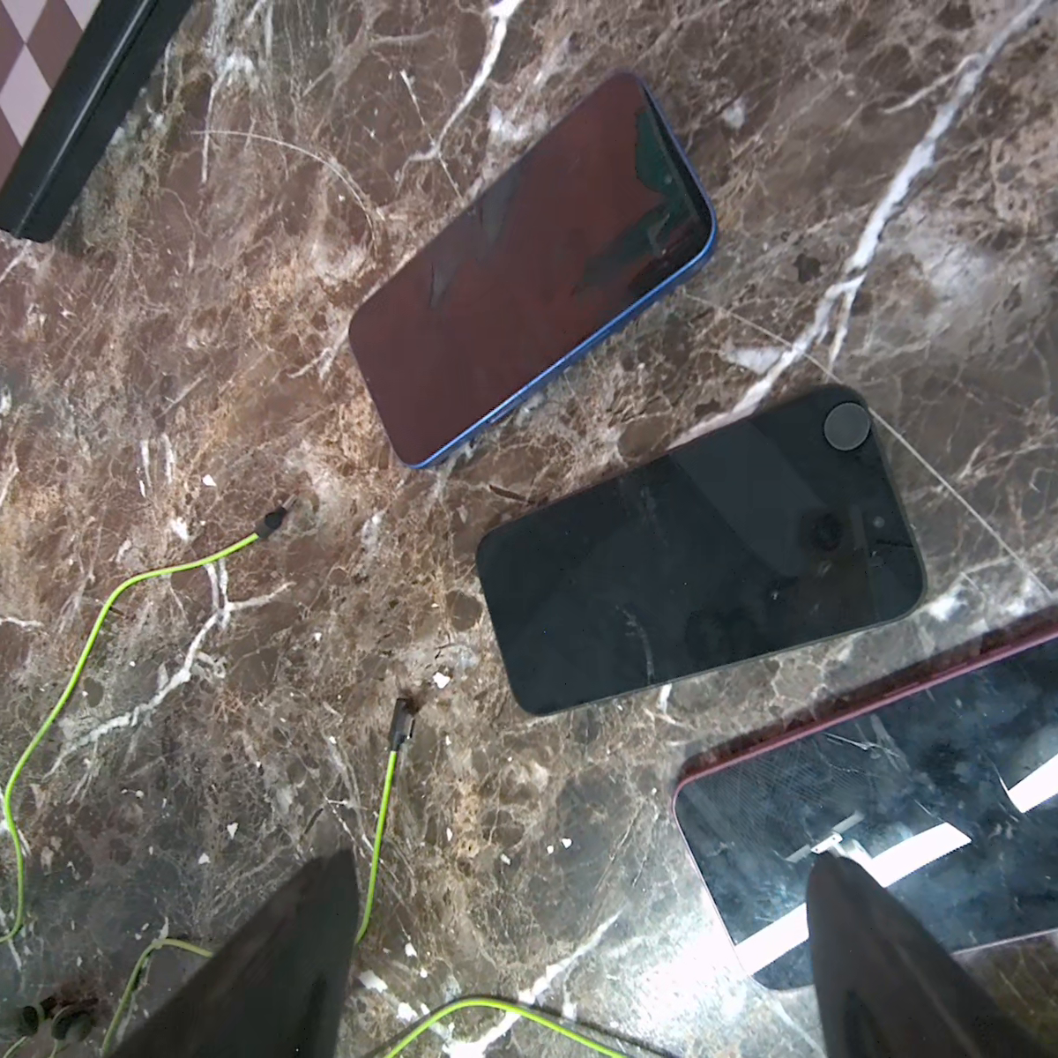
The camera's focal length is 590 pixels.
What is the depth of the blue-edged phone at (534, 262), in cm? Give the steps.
Physical span ≈ 14.5 cm
Opposite edges: (369, 390), (681, 151)
Span in the image = √((681 − 369)² + (390 − 151)²) = 393 px
Distance from the camera = focal length × physical span / span in the image = 590 × 14.5 / 393 = 21.8 cm
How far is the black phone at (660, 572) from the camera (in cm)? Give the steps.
Physical span ≈ 14.6 cm
Opposite edges: (495, 630), (894, 490)
Span in the image = √((894 − 495)² + (630 − 490)²) = 423 px
Distance from the camera = focal length × physical span / span in the image = 590 × 14.6 / 423 = 20.4 cm
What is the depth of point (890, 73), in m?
0.184
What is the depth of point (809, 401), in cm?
18.8
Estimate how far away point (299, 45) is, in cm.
26.7
